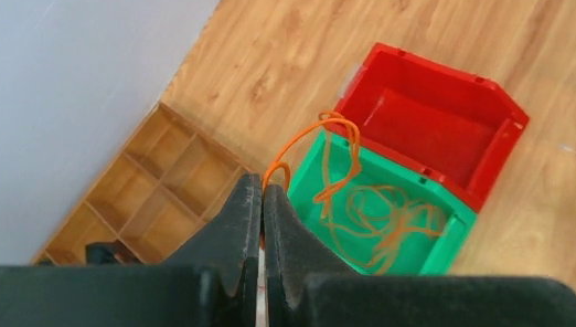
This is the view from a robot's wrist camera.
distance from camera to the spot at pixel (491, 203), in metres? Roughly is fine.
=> 0.53 m.
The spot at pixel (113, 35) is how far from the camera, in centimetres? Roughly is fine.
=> 61 cm.
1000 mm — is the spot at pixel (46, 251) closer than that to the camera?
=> Yes.
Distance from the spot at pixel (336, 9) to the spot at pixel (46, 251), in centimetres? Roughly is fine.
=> 52 cm.
